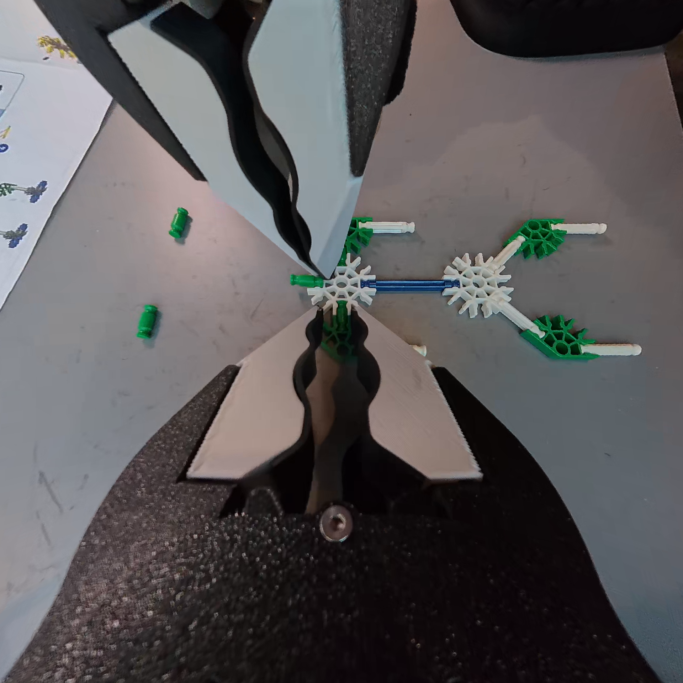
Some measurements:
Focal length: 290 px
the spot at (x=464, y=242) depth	17 centimeters.
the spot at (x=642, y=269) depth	17 centimeters.
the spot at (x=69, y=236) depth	17 centimeters.
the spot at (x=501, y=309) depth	15 centimeters.
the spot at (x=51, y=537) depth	12 centimeters.
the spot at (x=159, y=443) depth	7 centimeters.
